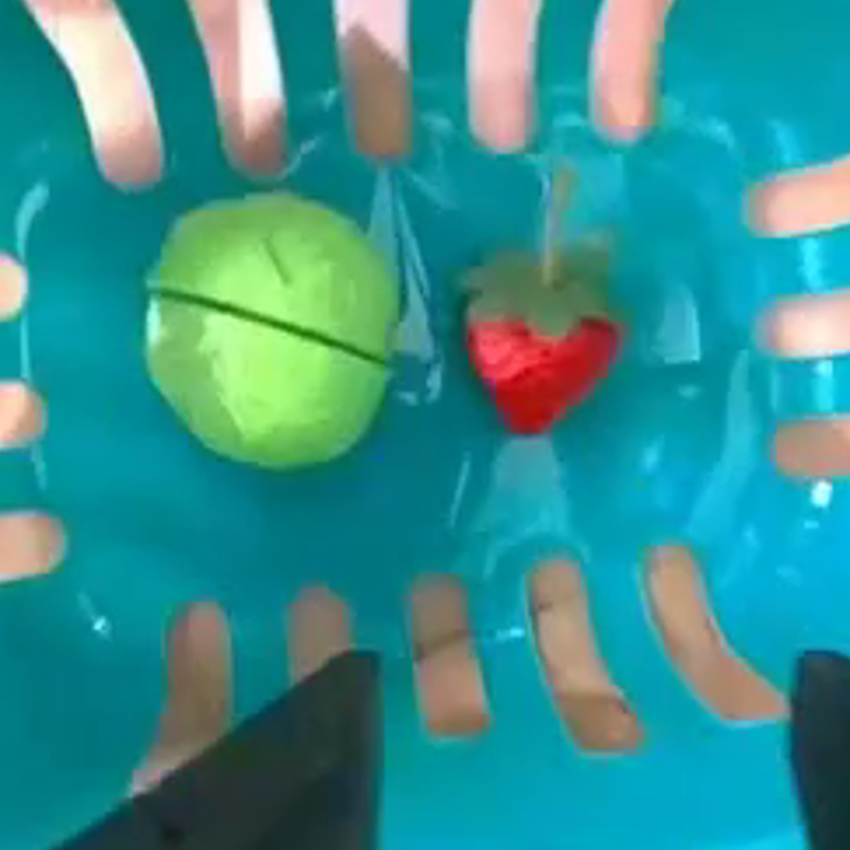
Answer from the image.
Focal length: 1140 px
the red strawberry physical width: 3.3 centimeters
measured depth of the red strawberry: 24.3 centimeters
